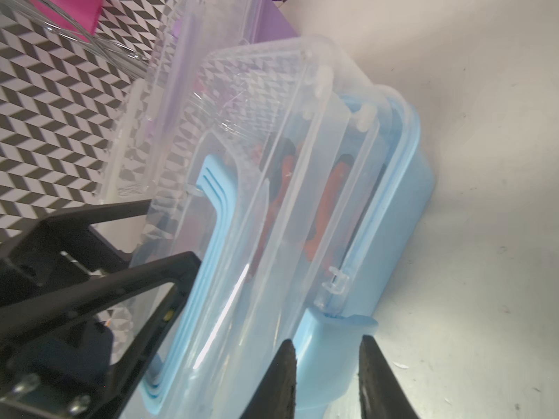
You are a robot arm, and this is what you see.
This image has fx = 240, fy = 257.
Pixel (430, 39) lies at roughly 18.6 cm from the camera.
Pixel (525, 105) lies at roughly 13.2 cm from the camera.
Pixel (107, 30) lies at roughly 60.3 cm from the camera.
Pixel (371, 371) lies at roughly 6.9 cm from the camera.
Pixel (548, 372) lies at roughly 10.4 cm from the camera.
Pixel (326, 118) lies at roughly 9.7 cm from the camera.
